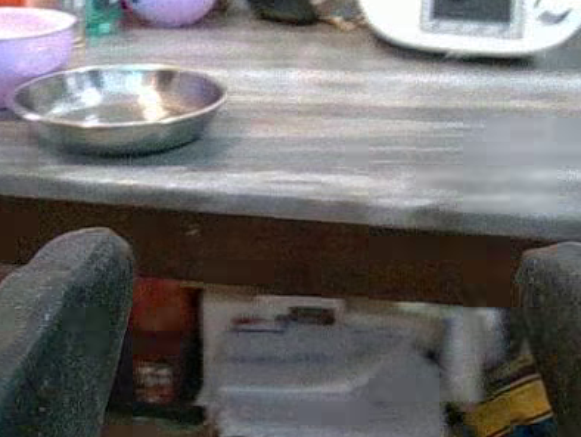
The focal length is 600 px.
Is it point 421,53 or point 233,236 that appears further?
point 421,53

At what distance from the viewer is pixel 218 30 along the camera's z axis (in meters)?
0.820

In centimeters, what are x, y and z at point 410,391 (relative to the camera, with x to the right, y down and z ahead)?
(17.5, 25.2, 86.6)

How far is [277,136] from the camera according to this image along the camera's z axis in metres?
0.448

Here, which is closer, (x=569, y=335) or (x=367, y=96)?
(x=569, y=335)

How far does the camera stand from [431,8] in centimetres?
69.8

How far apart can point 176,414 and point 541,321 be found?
3.657 ft

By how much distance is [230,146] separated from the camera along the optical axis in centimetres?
42.6

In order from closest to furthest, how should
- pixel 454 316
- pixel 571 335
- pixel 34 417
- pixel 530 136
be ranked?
pixel 34 417, pixel 571 335, pixel 530 136, pixel 454 316

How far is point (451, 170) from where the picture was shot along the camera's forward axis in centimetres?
40.7

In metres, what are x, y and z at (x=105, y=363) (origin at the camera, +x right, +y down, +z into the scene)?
(-0.027, 0.021, 0.086)

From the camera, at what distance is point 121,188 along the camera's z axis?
14.59 inches

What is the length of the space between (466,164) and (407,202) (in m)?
0.083

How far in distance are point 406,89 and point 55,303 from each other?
0.560m

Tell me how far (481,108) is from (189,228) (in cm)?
30.3

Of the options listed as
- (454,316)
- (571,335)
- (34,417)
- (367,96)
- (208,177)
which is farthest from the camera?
(454,316)

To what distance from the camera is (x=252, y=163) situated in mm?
404

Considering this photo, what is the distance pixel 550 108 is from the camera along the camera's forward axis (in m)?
0.554

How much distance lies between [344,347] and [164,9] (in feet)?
1.809

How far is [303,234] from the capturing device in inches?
14.92

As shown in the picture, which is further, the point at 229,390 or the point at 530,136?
the point at 229,390

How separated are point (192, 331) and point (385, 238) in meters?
0.752

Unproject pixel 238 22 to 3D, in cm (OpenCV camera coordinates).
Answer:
(-7.6, -28.5, 86.8)
